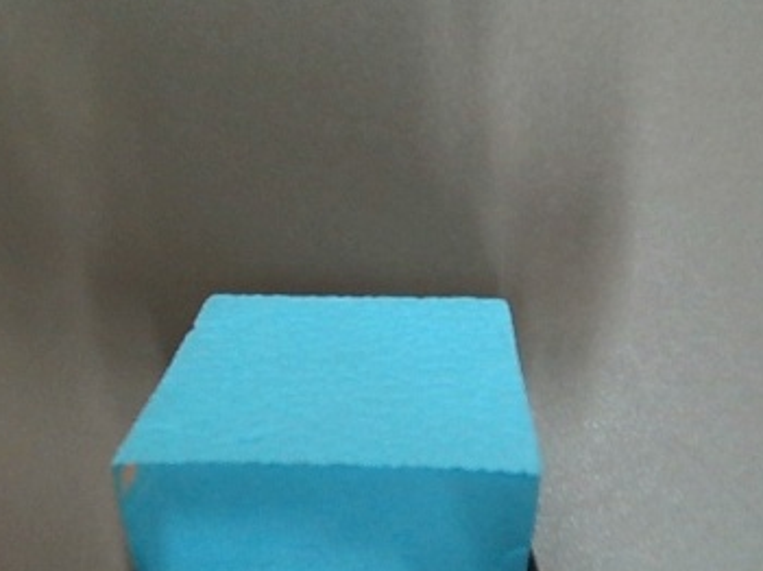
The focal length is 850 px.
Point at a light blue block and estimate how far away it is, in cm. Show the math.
Location: (328, 465)
Endpoints: (129, 541), (530, 541)
Size in pixels = 530 - 129 = 401 px
Real size ≈ 5.6 cm
Distance = focal length × real size / size in pixels = 850 × 5.6 / 401 = 11.9 cm
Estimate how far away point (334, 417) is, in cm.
12.5
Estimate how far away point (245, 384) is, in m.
0.133
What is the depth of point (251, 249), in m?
0.173
